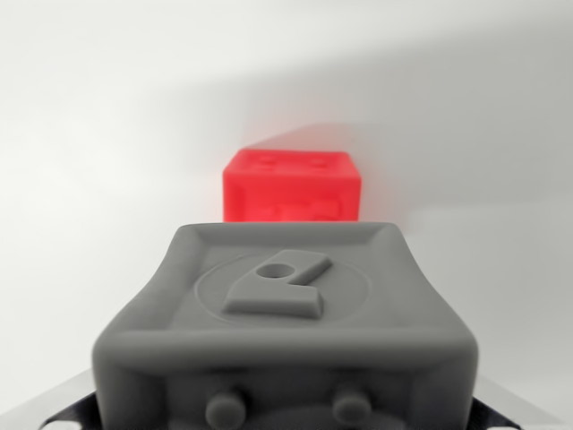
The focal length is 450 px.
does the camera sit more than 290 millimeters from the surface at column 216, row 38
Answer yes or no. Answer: no
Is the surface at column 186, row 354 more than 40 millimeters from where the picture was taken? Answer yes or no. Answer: yes
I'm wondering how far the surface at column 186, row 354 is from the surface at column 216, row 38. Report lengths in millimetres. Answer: 174 millimeters
